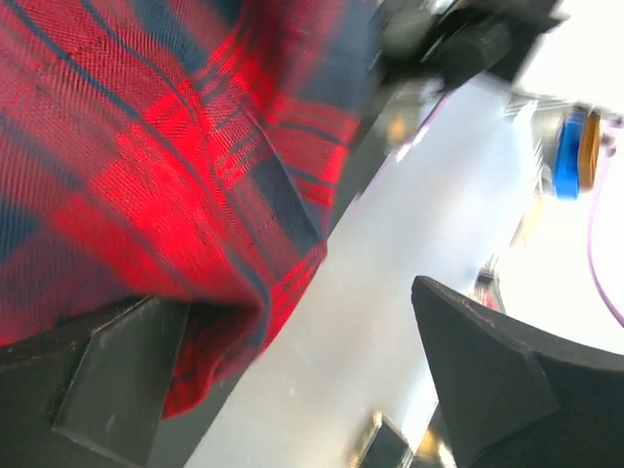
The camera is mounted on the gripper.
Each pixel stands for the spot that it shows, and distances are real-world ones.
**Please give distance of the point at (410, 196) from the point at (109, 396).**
42.2 cm

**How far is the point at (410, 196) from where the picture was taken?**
46.3 cm

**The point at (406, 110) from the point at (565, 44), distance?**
18.1 cm

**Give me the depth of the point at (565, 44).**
24.7 cm

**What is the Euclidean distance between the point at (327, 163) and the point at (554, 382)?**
13.3 cm

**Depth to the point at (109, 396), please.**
8.9 cm

